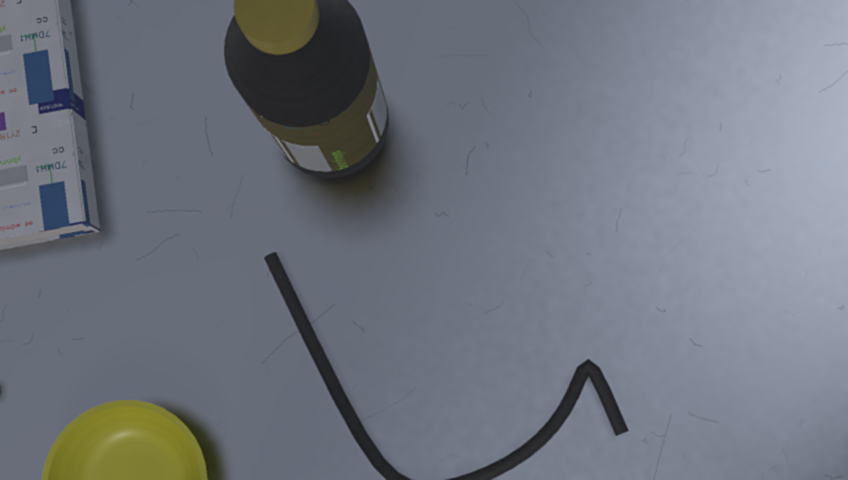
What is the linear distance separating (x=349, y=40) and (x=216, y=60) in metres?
0.15

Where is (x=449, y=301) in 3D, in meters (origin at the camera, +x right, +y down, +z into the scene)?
(0.012, 0.030, 0.590)

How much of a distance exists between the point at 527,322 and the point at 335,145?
12.7 centimetres

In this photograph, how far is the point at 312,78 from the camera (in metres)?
0.48

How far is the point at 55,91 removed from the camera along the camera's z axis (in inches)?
23.46

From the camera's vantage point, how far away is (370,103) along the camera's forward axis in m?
0.54

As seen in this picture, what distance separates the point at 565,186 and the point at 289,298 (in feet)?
0.47

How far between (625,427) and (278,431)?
0.538 feet

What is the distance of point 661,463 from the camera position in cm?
57.1

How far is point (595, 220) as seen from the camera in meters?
0.59

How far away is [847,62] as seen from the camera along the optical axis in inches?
23.59

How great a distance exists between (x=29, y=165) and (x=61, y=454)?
5.48 inches

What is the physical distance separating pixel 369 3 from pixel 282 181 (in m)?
0.10

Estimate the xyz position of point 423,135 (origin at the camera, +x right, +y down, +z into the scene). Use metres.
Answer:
(0.000, -0.052, 0.605)

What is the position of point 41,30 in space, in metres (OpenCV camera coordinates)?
(-0.189, -0.103, 0.602)

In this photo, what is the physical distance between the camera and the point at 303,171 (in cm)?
60.2

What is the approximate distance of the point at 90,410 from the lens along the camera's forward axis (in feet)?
1.87

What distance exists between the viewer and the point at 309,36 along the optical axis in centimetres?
45.9
